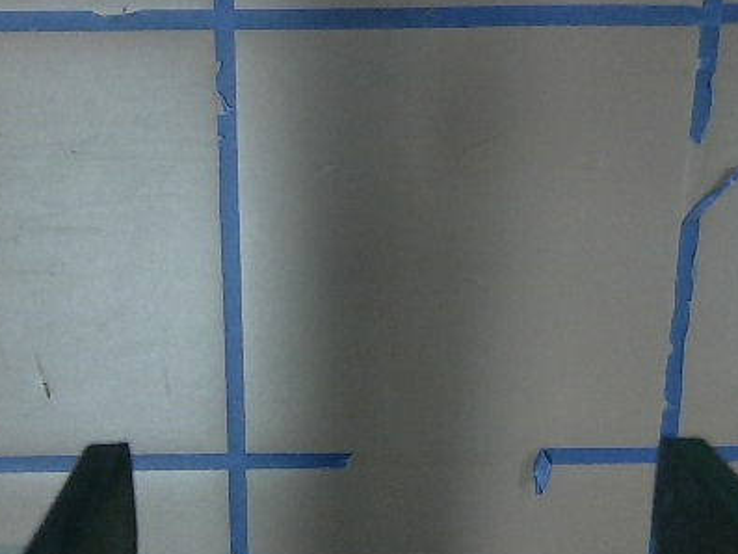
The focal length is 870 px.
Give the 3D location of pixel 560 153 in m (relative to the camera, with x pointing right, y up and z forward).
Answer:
(0.098, 0.063, 0.448)

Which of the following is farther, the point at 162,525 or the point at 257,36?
the point at 162,525

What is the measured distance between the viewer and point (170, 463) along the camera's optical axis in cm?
48.4

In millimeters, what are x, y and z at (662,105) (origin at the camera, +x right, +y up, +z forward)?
(148, 87, 444)

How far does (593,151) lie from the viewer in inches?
17.67

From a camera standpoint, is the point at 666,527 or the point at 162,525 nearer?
the point at 666,527

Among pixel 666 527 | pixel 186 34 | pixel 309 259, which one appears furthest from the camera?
pixel 309 259

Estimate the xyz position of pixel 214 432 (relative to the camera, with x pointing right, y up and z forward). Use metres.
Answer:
(-0.085, -0.086, 0.480)

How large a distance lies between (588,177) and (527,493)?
0.182 meters

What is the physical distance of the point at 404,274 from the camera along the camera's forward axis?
0.461m

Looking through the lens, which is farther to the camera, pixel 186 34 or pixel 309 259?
pixel 309 259

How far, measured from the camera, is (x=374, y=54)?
430mm

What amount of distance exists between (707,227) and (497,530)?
0.671 ft

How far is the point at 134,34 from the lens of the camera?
0.419 meters

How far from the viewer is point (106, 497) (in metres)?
0.127

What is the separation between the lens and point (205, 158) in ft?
1.436

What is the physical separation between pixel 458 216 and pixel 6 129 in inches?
9.20

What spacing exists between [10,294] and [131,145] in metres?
0.103

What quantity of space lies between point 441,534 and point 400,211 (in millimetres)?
191

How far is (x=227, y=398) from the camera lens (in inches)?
18.69

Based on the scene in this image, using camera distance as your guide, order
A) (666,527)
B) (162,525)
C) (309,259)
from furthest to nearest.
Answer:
(162,525) → (309,259) → (666,527)

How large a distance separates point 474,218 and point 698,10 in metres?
0.149

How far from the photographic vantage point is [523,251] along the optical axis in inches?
18.17
